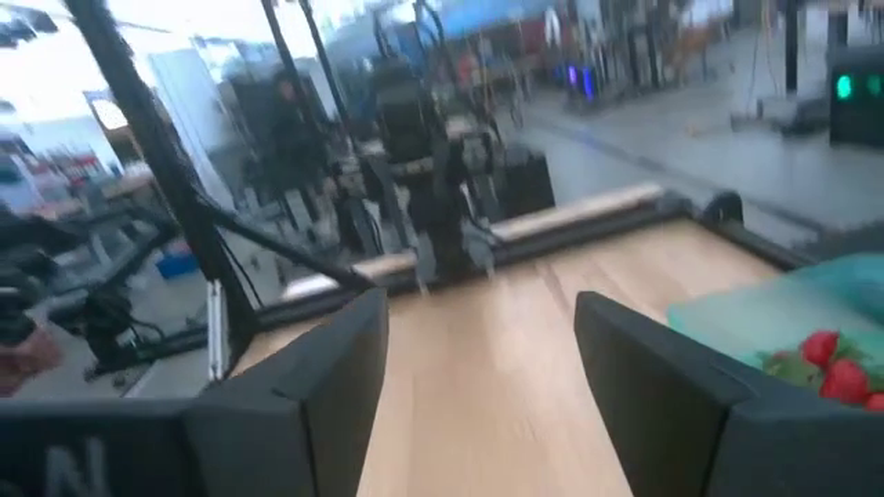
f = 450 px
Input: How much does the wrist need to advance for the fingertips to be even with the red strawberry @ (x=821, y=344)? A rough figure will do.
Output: Looks like 0.21 m.
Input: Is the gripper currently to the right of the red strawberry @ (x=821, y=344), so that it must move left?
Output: nope
